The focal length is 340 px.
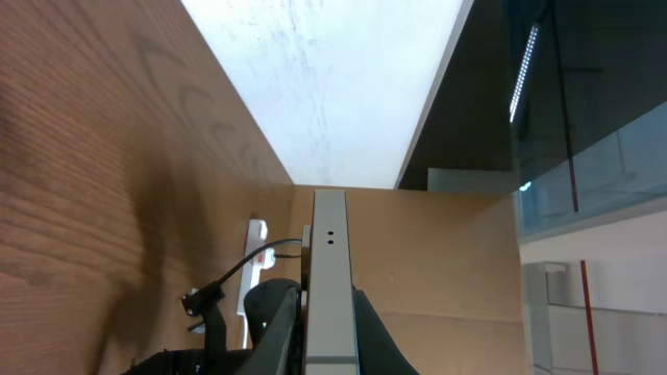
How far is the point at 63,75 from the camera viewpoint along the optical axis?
27.3 centimetres

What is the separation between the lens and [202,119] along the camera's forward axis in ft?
1.687

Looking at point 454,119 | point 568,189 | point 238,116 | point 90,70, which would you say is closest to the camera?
point 90,70

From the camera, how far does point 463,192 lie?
1.167 meters

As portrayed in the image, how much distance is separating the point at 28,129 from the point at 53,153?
0.026m

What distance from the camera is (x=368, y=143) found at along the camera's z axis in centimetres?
83.4

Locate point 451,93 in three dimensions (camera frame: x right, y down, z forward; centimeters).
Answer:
(24.6, -20.2, 71.9)

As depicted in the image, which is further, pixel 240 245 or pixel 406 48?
pixel 240 245

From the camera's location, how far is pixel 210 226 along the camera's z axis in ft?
1.841

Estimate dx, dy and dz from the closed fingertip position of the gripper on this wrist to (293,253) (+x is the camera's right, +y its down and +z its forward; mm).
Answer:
(-142, 187, 1046)

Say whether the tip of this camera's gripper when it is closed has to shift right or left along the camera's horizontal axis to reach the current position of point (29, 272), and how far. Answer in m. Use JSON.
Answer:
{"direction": "left", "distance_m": 0.233}

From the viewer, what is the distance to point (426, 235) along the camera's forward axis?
1126mm

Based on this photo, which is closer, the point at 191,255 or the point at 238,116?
the point at 191,255

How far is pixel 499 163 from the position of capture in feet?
3.595

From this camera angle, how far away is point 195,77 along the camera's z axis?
0.485 m

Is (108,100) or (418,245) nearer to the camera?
(108,100)

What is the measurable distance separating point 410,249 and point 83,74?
39.09 inches

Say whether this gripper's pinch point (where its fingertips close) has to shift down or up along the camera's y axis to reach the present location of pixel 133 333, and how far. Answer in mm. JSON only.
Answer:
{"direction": "down", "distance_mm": 132}

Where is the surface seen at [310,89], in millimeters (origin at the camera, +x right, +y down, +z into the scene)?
(-47, -180, 614)

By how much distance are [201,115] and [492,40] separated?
1.616 ft

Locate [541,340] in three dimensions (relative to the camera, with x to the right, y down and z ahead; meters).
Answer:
(1.808, 1.339, 2.948)

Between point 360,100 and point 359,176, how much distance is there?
0.476 m

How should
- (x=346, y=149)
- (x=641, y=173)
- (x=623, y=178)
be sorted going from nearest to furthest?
(x=346, y=149) → (x=641, y=173) → (x=623, y=178)

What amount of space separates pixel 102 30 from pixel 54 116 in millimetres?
98

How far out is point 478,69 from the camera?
0.647m

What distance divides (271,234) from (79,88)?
0.700 m

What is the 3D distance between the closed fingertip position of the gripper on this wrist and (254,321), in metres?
0.225
